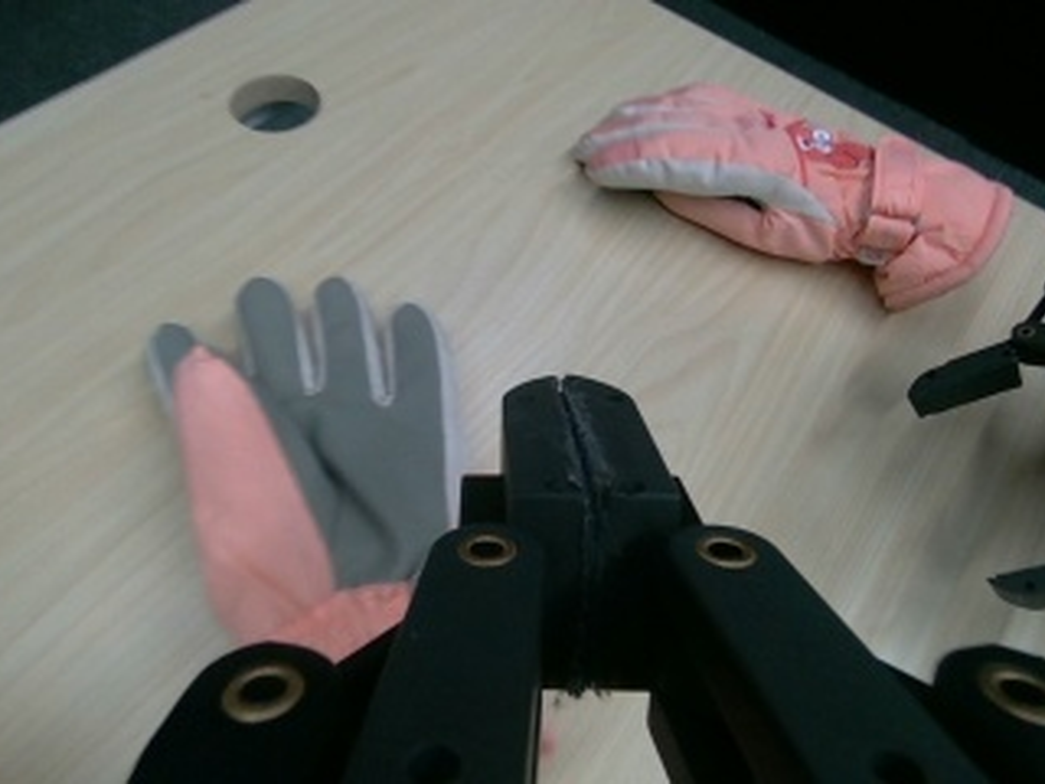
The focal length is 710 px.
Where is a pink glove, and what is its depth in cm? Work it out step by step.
Position in the image: (814, 197)
Edges: (622, 106), (983, 260)
Size in the image = √((983 − 622)² + (260 − 106)²) = 392 px
Real size ≈ 18.9 cm
Distance = focal length × real size ÷ size in the image = 710 × 18.9 ÷ 392 = 34.2 cm
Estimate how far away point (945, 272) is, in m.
0.324
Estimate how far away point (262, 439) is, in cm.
24.0
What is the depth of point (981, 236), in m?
0.316
